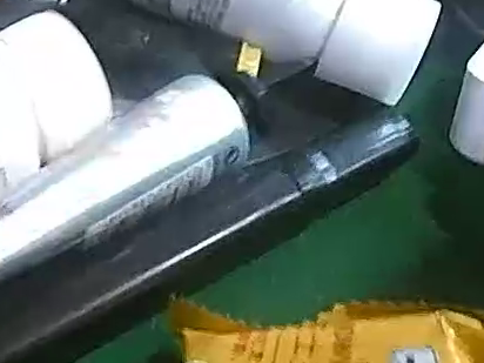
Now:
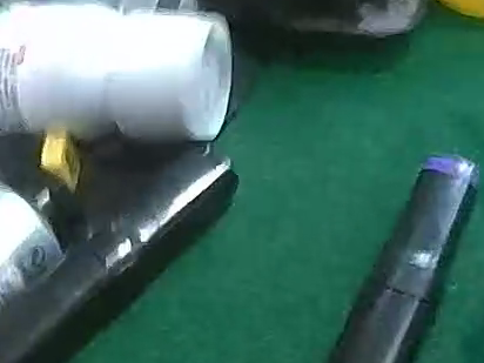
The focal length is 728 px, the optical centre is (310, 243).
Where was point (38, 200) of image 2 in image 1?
[237, 102]
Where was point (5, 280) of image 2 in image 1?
[197, 168]
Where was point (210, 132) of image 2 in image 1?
[394, 98]
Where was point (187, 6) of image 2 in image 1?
out of view
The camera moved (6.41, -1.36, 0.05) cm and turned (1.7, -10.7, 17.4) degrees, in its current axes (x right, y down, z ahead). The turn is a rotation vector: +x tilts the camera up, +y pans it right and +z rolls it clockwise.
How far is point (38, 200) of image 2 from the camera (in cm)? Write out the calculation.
Match in image 1: (237, 102)
Lens distortion: too large to triangulate
Depth ≈ 15.1 cm
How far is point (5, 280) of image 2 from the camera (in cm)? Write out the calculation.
Match in image 1: (197, 168)
Lens distortion: too large to triangulate
Depth ≈ 13.9 cm
